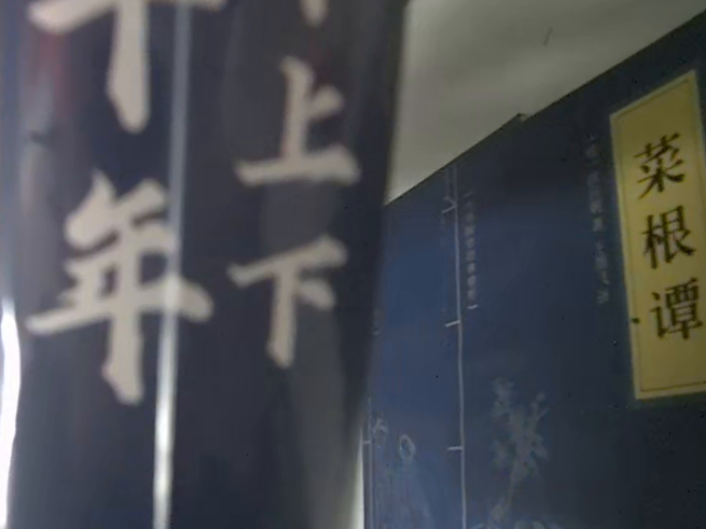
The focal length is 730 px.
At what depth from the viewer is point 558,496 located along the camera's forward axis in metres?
0.272

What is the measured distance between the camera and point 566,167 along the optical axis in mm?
297

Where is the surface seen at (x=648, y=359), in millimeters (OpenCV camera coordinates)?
(84, 27, 253)

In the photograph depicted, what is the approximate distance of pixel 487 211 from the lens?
329 mm

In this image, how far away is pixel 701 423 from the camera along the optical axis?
235 millimetres

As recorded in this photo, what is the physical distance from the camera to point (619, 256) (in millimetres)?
270

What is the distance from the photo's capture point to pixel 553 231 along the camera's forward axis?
0.972ft

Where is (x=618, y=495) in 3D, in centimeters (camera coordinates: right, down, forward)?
(7.7, 6.7, 25.3)

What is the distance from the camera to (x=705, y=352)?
0.785ft

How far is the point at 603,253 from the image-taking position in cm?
27.6

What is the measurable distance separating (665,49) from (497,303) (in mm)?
100

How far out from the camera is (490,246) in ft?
1.064

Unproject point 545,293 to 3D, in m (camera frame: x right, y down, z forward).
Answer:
(0.065, 0.010, 0.294)
